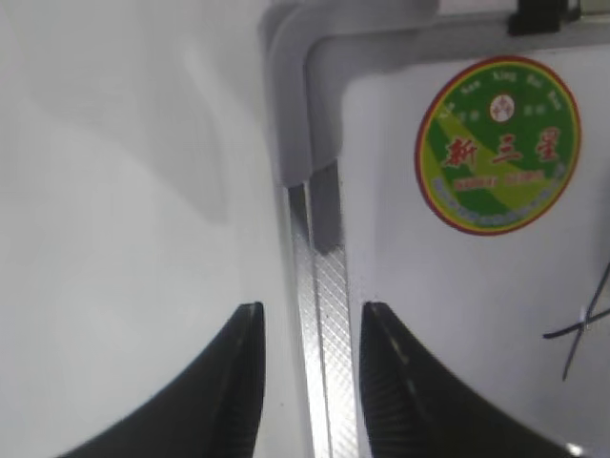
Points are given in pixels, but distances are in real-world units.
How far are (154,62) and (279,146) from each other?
42 millimetres

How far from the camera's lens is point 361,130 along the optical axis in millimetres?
141

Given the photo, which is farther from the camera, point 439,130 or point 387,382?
point 439,130

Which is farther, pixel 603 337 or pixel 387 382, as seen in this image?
pixel 603 337

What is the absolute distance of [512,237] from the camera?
159 mm

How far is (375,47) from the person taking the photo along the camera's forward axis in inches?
5.34

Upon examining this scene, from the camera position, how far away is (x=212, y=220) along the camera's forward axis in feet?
0.48

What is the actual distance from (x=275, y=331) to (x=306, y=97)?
7.7 cm

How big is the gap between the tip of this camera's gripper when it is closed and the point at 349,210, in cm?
4.7

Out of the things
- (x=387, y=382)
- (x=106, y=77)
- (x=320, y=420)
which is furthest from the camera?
(x=320, y=420)

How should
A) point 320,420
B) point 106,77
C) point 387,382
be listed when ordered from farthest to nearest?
point 320,420 → point 106,77 → point 387,382

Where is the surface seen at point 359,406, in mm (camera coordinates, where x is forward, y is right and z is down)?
(167, 19, 68)

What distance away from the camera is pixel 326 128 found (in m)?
0.14

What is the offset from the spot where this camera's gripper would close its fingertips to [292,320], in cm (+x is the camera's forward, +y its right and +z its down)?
(3.7, -0.7, 0.0)

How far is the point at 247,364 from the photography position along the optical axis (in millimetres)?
91

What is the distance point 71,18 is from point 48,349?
97mm

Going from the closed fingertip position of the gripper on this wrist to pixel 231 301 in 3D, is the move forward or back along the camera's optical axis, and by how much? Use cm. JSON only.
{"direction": "forward", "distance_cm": 3.3}

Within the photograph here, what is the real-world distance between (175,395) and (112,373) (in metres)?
0.09

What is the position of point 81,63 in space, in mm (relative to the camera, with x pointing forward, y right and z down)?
(129, -61, -41)

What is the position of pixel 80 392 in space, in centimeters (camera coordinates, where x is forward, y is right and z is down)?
(15.1, -7.2, 5.7)

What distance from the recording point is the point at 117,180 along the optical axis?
5.42 inches

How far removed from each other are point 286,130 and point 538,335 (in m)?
0.12

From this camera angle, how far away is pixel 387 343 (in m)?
0.10

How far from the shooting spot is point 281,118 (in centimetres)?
13.3

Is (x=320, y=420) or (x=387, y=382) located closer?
(x=387, y=382)

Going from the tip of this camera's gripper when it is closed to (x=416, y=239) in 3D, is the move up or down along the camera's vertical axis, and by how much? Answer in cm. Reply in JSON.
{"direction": "up", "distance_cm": 2.7}

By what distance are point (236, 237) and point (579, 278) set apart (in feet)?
0.40
